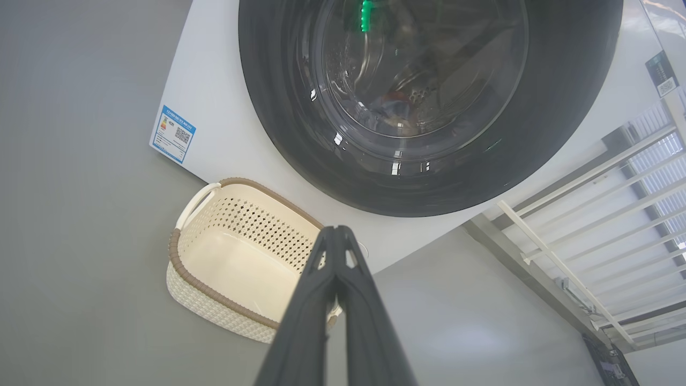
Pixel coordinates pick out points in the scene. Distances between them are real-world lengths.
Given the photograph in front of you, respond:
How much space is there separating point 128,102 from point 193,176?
22.5 cm

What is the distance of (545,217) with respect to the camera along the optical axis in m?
1.491

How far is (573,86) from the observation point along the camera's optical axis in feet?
1.032

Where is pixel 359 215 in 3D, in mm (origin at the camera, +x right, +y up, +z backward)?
(33, -58, -545)

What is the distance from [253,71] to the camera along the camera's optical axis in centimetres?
37.1

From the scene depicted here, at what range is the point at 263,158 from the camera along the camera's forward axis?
494 mm

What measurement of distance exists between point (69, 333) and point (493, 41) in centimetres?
68.0

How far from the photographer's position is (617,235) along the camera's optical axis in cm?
139.1

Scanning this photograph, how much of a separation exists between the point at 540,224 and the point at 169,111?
1860 mm

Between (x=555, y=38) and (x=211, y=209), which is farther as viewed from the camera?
(x=211, y=209)

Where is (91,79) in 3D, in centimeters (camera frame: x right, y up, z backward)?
(-54.6, 23.8, -53.2)

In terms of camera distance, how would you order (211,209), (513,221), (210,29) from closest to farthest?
(210,29) < (211,209) < (513,221)

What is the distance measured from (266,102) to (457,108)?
11.81 inches

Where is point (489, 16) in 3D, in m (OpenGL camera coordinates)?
(0.191, 0.225, -0.330)

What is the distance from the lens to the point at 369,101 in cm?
44.2

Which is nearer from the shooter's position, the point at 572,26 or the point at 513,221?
the point at 572,26

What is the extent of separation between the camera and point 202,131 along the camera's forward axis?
1.571 ft

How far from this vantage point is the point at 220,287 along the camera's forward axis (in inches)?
18.48

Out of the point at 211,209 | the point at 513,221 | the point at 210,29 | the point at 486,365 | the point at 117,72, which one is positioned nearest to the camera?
the point at 210,29

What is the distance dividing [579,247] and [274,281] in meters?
1.814

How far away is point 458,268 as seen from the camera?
1150mm

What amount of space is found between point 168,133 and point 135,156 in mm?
92
